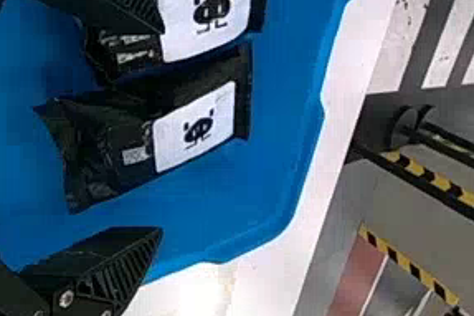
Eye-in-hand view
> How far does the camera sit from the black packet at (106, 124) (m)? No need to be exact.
0.19 m
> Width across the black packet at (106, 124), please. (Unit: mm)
61 mm
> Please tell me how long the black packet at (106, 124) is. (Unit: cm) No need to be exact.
13 cm
